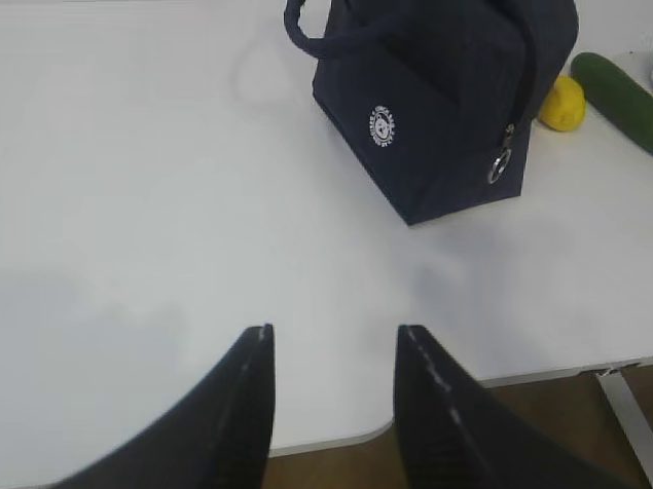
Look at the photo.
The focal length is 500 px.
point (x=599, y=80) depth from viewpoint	20.1 inches.
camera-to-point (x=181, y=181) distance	15.8 inches.
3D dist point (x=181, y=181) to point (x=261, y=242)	3.5 inches.
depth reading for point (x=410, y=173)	14.7 inches.
